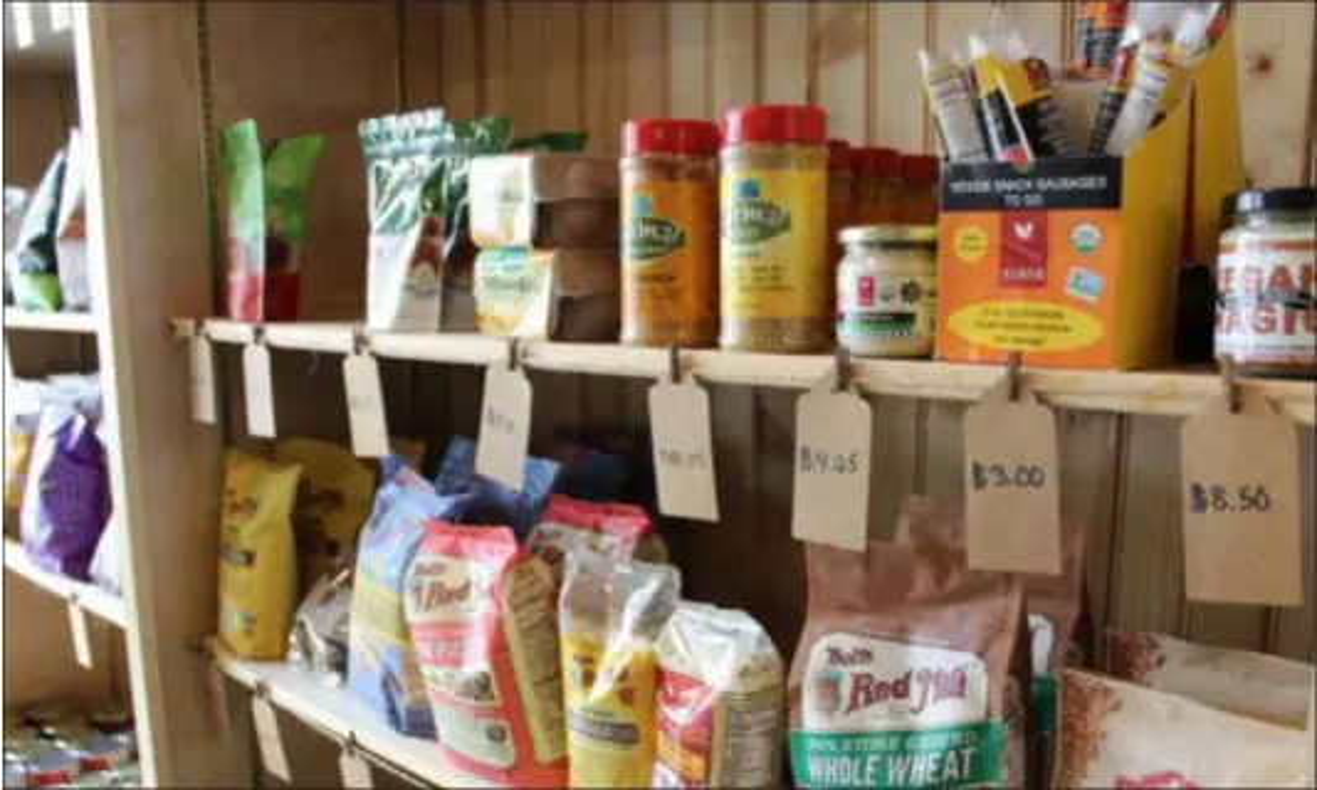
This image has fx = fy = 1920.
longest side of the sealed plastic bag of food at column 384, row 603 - 0.2 m
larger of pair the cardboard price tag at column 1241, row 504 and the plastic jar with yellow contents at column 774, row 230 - The plastic jar with yellow contents
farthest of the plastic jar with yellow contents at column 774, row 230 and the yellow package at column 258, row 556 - The yellow package
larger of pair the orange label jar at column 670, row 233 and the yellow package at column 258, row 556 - The yellow package
